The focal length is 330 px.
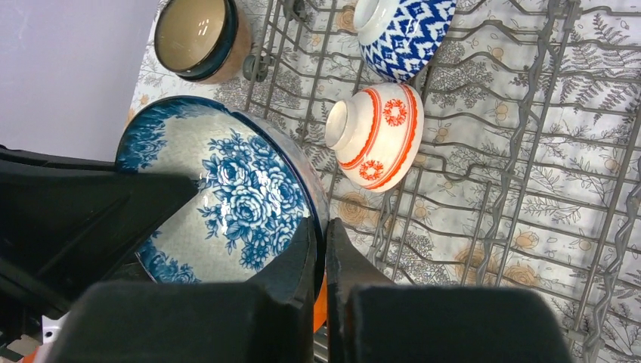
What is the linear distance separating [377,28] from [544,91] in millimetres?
175

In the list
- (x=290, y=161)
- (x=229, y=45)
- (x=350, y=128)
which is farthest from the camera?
(x=229, y=45)

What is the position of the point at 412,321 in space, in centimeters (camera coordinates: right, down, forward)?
(0.8, 1.3, 3.1)

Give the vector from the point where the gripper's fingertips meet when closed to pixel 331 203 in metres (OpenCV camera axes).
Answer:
(0.011, 0.005, 0.262)

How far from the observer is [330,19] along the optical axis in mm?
418

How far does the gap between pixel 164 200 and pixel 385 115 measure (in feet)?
0.635

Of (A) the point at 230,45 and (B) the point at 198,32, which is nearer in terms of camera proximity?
(A) the point at 230,45

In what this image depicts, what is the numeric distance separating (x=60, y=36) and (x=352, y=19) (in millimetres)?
468

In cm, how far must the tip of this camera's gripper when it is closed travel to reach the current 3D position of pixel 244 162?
6.0

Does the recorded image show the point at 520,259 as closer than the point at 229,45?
Yes

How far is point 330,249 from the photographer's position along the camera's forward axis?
0.102 meters

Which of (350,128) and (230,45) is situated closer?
(350,128)

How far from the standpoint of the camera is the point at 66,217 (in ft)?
0.476

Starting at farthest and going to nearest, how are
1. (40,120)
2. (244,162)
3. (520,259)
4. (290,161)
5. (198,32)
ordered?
(40,120)
(198,32)
(520,259)
(244,162)
(290,161)

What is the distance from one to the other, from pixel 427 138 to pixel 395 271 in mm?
153

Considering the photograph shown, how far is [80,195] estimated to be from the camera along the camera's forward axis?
147 millimetres

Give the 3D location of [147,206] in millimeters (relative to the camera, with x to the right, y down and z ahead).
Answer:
(-92, 11, 170)

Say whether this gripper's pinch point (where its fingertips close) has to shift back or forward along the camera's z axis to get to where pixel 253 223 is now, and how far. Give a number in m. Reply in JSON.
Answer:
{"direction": "forward", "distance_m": 0.042}

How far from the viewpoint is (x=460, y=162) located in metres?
0.348

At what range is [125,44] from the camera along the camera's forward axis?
1.958 ft

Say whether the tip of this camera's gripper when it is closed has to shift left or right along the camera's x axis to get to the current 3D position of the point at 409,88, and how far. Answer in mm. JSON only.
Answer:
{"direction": "right", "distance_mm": 82}

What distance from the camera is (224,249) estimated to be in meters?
0.194

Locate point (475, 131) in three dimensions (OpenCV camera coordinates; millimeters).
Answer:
(159, -57, 343)

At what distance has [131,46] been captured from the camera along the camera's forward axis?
0.608m

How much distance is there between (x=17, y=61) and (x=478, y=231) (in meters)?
0.672

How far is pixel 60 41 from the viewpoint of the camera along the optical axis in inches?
20.30

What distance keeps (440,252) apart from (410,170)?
0.314ft
